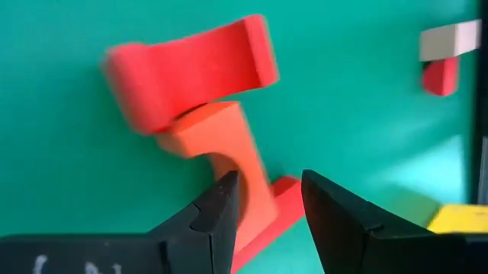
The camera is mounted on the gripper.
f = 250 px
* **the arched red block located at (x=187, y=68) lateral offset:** Left: 1.3 inches.
